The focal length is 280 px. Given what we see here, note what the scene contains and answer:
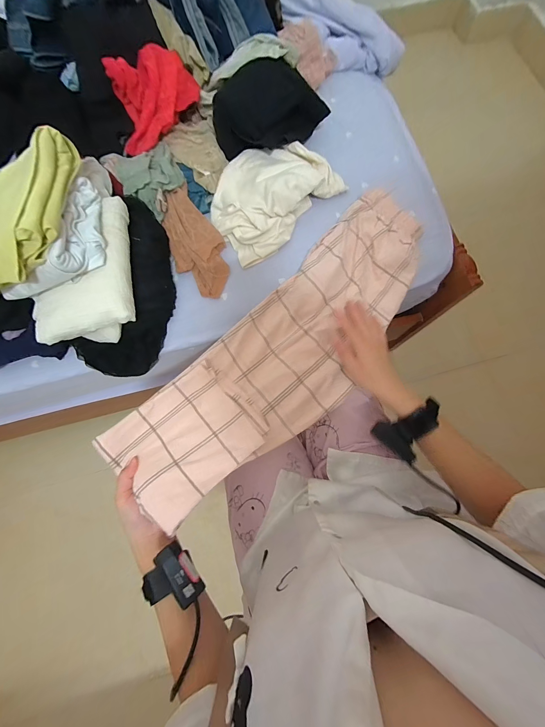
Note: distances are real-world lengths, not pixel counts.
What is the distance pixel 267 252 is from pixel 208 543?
33.64 inches

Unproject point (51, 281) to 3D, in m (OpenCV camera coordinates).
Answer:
(-0.304, -0.112, 0.382)

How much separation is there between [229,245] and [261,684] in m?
0.587

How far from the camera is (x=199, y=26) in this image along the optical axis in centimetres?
49.3

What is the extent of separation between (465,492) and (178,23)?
0.906 metres

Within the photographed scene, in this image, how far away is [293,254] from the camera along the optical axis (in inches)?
21.11

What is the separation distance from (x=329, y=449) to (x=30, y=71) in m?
0.908

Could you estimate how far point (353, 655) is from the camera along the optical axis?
176mm

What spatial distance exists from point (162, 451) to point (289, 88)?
2.226 ft

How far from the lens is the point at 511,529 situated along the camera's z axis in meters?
0.289

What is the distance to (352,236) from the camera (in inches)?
20.13

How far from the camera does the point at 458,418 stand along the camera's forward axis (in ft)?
3.814

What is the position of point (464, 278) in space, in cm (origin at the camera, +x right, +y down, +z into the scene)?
(39.4, -17.4, 56.9)

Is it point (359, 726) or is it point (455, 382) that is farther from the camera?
point (455, 382)

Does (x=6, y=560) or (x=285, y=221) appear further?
(x=6, y=560)

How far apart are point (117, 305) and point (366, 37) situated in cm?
78.6

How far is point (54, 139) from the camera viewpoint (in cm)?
36.0

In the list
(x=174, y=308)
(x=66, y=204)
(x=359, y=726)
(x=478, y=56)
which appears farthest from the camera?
(x=478, y=56)

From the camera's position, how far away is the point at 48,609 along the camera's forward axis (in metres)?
0.945

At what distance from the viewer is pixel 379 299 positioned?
51.3 cm

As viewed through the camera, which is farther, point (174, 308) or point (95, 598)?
point (95, 598)

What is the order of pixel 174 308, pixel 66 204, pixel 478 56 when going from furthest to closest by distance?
pixel 478 56 > pixel 174 308 > pixel 66 204

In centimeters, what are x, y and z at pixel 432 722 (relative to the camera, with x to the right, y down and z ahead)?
(8.7, 19.5, 15.1)
